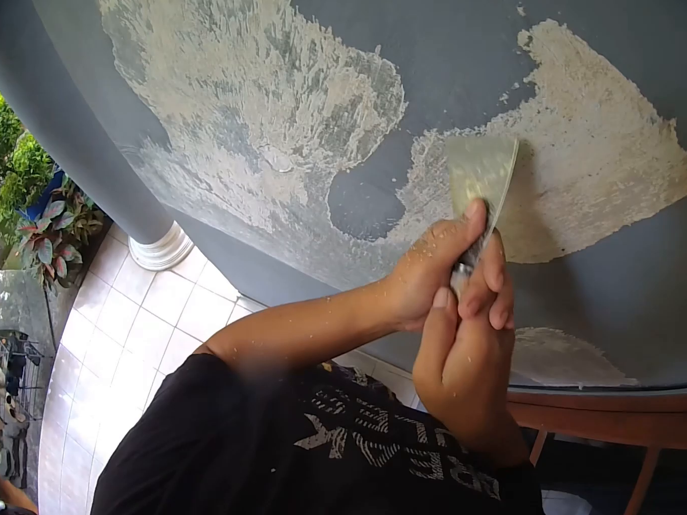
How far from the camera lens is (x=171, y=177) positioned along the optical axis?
0.516 meters

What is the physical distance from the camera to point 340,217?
1.318ft

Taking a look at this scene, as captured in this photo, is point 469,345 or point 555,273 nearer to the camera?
point 469,345

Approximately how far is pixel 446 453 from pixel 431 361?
103 millimetres

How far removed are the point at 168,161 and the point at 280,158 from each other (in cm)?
26.4

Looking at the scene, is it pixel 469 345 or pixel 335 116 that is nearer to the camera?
pixel 469 345

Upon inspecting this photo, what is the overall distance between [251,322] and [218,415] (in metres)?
0.115

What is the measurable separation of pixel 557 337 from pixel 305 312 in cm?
40.8

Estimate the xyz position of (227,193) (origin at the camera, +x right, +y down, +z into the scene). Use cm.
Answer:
(-18.9, -10.5, 47.5)

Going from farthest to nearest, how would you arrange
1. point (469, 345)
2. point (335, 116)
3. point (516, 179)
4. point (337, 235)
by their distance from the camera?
point (337, 235), point (335, 116), point (516, 179), point (469, 345)

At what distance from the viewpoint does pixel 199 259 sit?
1737mm

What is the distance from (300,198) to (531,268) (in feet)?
0.966

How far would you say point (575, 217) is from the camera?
205mm

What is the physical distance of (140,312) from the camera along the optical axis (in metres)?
1.582

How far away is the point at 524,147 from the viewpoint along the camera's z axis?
0.591 ft

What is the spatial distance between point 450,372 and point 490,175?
13.3 cm

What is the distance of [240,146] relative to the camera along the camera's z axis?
1.104 feet

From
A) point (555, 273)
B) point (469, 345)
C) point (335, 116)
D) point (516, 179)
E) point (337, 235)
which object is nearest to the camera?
point (469, 345)

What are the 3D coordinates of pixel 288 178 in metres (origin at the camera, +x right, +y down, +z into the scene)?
(-0.067, -0.096, 0.363)

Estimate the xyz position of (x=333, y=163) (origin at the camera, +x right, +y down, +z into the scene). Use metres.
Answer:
(-0.010, -0.094, 0.301)

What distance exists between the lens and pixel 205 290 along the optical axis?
1679mm

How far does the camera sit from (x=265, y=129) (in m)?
0.290
